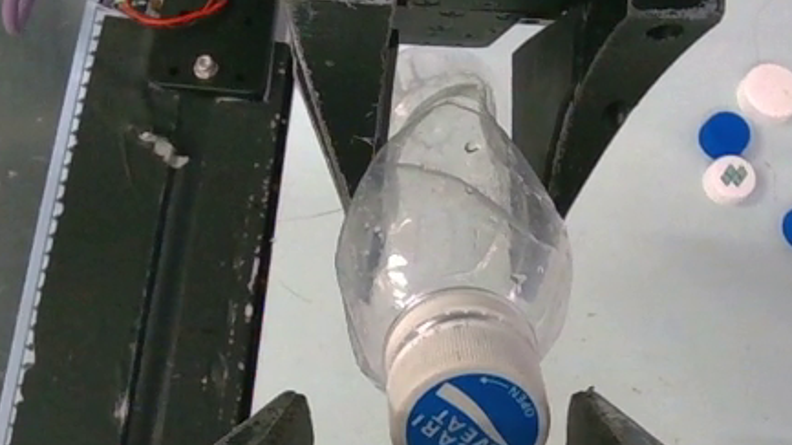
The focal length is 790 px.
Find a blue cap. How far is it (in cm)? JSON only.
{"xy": [727, 129], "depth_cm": 50.1}
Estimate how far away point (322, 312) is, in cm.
45.9
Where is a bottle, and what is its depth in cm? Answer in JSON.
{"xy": [452, 246], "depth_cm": 17.3}
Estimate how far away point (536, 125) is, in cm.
21.4
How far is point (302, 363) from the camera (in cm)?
45.0
